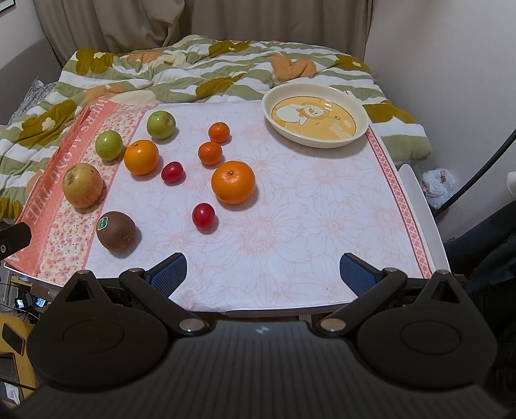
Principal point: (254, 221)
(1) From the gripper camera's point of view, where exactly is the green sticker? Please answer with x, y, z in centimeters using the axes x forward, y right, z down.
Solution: (25.5, -19.9, 3.2)
